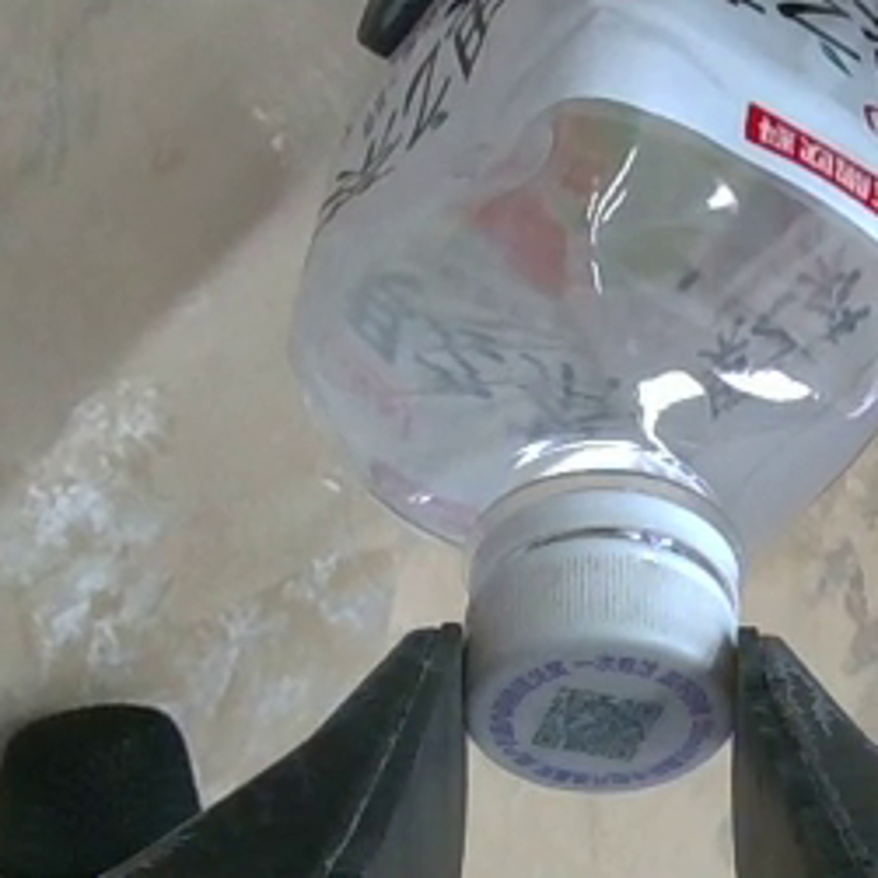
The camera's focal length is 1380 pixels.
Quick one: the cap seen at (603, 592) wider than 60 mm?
nope

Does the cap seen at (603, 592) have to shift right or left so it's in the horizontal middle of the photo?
left

